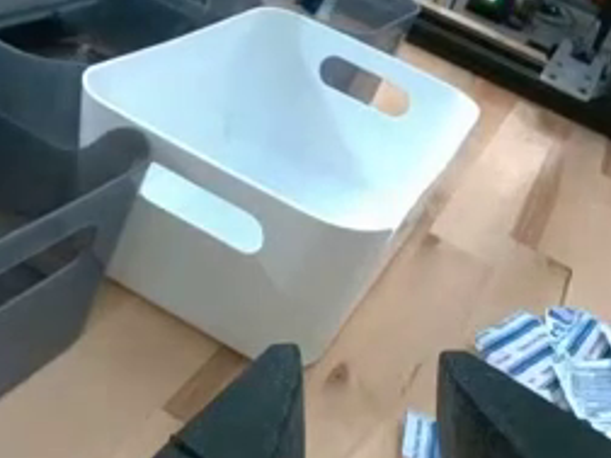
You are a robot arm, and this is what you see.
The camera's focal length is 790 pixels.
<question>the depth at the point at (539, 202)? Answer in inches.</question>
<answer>The point at (539, 202) is at a depth of 22.7 inches.</answer>
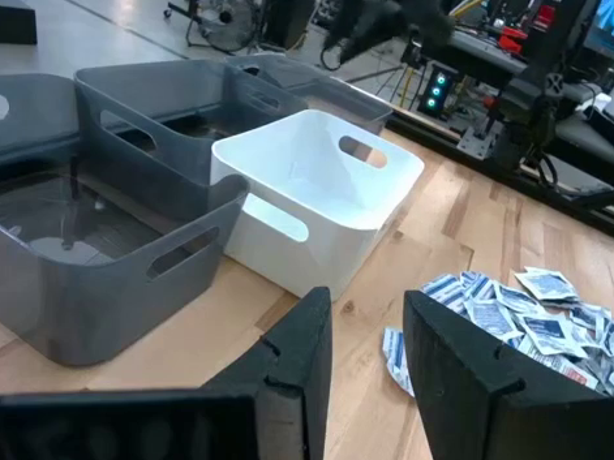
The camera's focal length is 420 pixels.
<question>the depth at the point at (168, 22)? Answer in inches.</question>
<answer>The point at (168, 22) is at a depth of 123.5 inches.</answer>
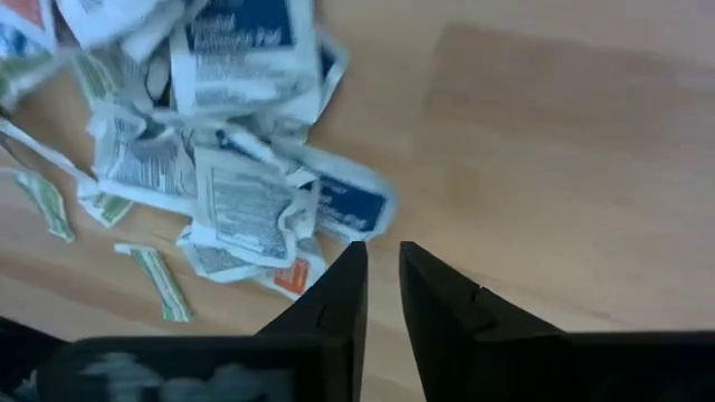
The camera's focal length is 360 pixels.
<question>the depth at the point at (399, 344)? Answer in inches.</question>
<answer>The point at (399, 344) is at a depth of 7.2 inches.</answer>
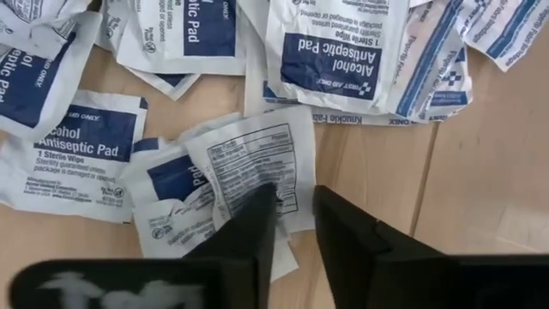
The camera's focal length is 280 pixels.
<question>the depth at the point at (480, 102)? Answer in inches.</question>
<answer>The point at (480, 102) is at a depth of 4.4 inches.</answer>
